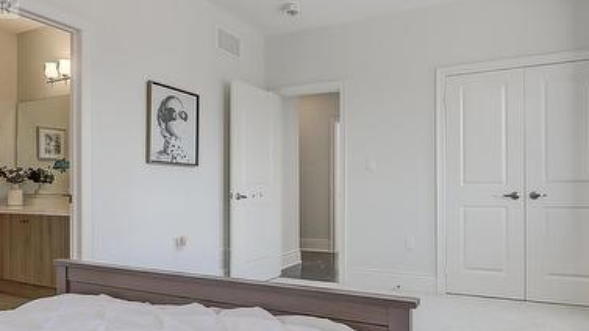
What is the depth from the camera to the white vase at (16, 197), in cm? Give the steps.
Edges: (15, 184), (15, 207)
Actual size across the view ≈ 22.6 cm
Apparent size = 207 - 184 = 23 px
Focal length ≈ 440 px
Depth = focal length · actual size / apparent size = 440 · 22.6 / 23 = 432.3 cm
